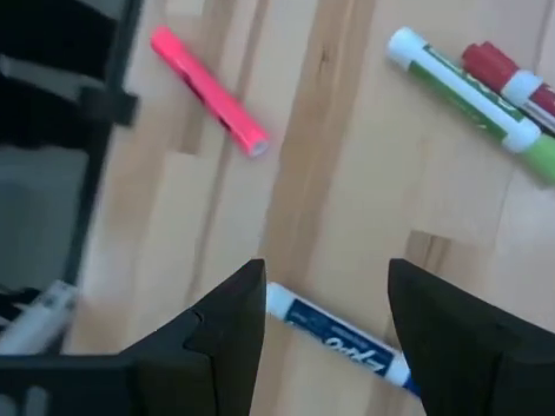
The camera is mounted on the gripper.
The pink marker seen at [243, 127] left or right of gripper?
left

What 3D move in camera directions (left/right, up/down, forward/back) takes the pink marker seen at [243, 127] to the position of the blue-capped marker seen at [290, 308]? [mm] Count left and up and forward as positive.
(-30, -109, -22)

